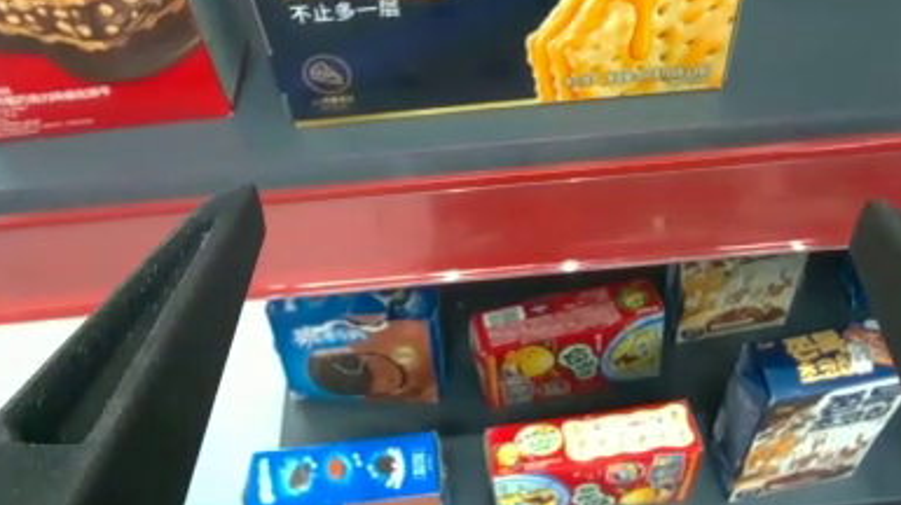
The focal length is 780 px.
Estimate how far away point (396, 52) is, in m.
0.25
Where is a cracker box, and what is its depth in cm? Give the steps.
Pixel: (607, 461)
Edge pixels: (492, 478), (700, 449)
Span in pixels = sqrt((700 - 492)^2 + (478 - 449)^2) = 210 px
Real span: about 14.3 cm
Depth = focal length * real span / span in pixels = 780 * 14.3 / 210 = 53.1 cm
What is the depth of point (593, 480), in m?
0.54
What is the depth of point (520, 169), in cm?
25.1
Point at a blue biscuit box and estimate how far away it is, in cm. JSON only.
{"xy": [342, 496], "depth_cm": 49.3}
